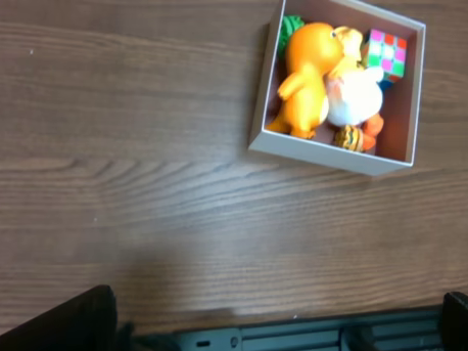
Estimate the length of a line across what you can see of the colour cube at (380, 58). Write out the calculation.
True size ≈ 6.2 cm
Opposite edges: (361, 52), (404, 66)
Size in pixels = √((404 - 361)² + (66 - 52)²) = 45 px
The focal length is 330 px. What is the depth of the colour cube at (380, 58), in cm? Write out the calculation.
Depth = focal length · true size / size in pixels = 330 · 6.2 / 45 = 45.5 cm
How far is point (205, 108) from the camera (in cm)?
43.4
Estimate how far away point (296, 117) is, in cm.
39.9
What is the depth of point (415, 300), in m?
0.484
